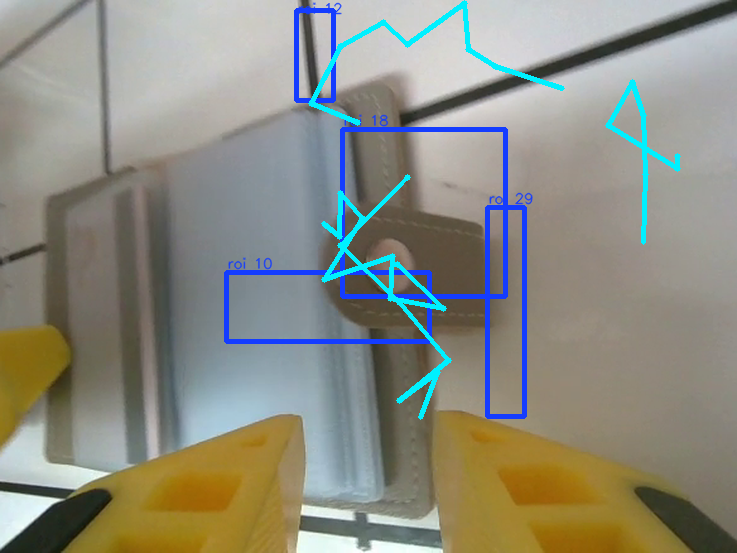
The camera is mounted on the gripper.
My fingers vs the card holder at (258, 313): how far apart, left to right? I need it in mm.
29 left
